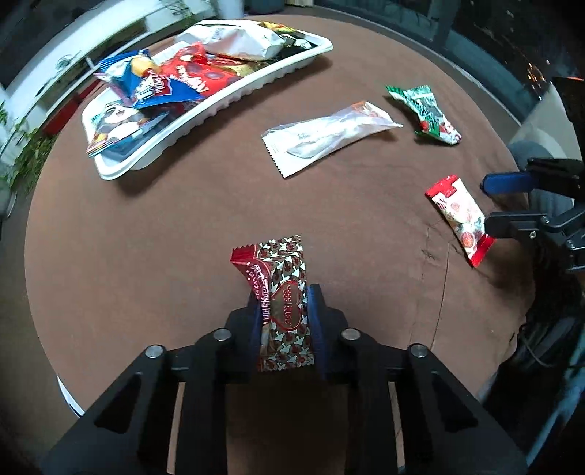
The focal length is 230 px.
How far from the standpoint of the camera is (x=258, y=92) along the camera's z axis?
0.786 feet

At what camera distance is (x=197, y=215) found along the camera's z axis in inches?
7.30

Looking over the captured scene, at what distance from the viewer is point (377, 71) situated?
0.262 meters

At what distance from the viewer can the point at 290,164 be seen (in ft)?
0.642

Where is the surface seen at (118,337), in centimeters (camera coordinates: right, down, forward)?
(-15.3, 9.4, 14.9)

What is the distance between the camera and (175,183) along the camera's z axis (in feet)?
0.647

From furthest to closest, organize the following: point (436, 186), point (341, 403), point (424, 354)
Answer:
1. point (436, 186)
2. point (341, 403)
3. point (424, 354)

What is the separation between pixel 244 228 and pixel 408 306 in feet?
0.487

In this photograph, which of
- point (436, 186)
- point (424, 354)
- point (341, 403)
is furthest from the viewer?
point (436, 186)

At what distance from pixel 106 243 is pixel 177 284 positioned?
10.1 cm

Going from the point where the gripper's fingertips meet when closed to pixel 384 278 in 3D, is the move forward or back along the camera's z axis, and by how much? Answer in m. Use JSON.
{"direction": "forward", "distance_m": 0.034}

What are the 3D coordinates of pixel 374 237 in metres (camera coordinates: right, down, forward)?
(0.073, 0.002, 0.176)

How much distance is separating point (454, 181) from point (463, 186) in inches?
0.50

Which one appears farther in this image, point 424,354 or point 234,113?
point 234,113

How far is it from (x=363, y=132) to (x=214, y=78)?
17.6 cm

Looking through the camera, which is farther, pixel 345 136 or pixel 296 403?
pixel 345 136

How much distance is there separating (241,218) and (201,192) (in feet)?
0.157

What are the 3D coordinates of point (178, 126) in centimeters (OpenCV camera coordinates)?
(-10.1, -10.3, 17.9)

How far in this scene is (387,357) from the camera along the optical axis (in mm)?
67

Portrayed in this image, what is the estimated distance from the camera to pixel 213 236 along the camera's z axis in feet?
0.587

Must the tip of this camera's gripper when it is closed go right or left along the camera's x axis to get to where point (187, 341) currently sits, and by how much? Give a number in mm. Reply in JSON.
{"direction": "left", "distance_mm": 77}

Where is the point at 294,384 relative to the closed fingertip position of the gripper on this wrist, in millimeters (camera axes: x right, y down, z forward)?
(7, 76, 9)

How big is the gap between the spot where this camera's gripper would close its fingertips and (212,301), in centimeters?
6.5

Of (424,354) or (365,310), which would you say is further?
(365,310)

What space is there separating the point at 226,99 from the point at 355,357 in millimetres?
259

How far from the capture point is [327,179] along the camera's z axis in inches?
7.64

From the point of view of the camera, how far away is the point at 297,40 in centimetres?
22.1
